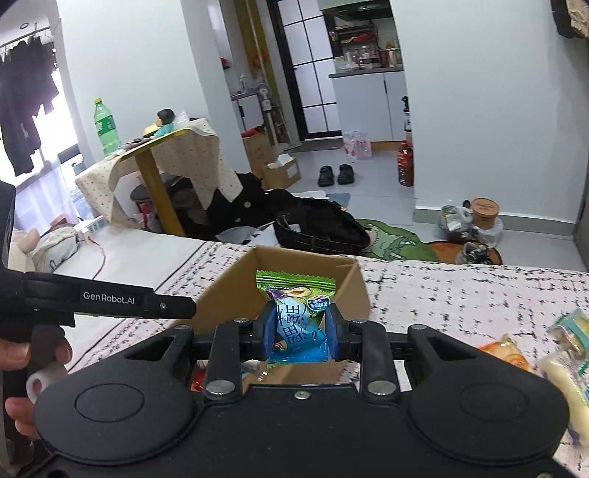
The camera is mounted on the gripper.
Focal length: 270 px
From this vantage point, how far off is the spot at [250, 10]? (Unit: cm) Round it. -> The estimated depth of the spot at [250, 10] from the camera is 232 cm.
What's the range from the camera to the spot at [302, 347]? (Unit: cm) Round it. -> From the lens, the spot at [302, 347] is about 12 cm away.
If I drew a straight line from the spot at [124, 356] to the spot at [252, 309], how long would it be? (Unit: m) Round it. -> The 3D distance between the spot at [124, 356] and the spot at [252, 309] comes to 0.32 m.
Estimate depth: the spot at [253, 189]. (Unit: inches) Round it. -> The distance between the lens and the spot at [253, 189] is 59 in.
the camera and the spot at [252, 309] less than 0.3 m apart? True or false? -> False.
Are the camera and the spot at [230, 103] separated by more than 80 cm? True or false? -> True.
